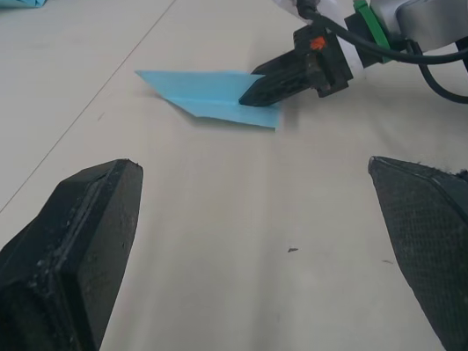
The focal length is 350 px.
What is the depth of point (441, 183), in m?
0.072
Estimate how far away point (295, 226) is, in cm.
24.3
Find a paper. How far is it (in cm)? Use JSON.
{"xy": [209, 95], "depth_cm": 33.8}
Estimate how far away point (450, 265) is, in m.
0.066
